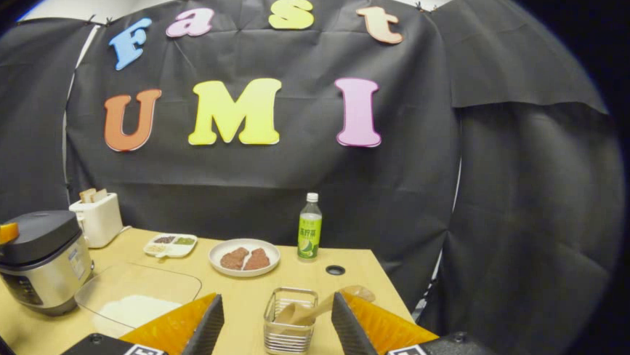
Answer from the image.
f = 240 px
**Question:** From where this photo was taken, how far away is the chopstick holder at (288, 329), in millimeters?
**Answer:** 270

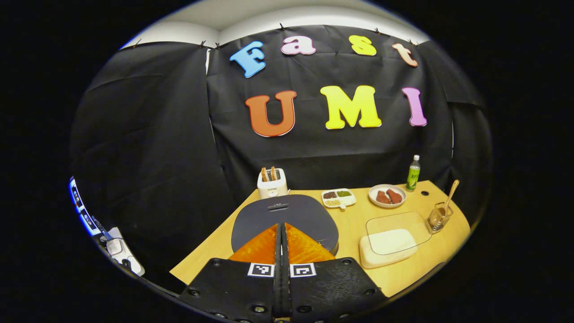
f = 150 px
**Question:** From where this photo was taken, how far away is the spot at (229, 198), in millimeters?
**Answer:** 981

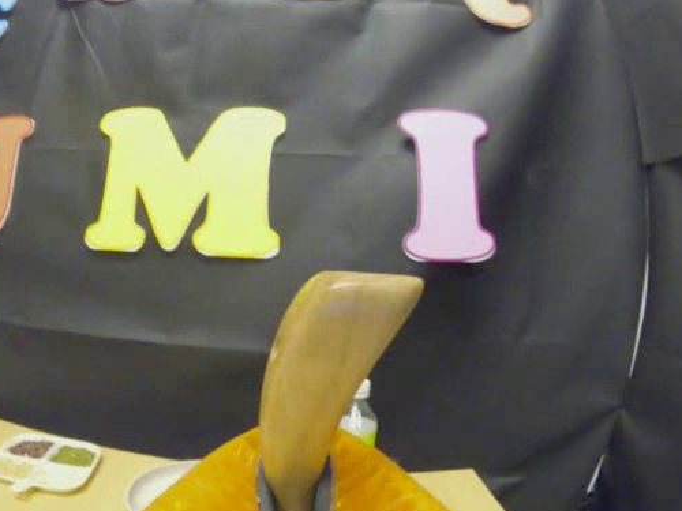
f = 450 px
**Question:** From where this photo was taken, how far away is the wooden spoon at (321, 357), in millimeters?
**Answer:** 100

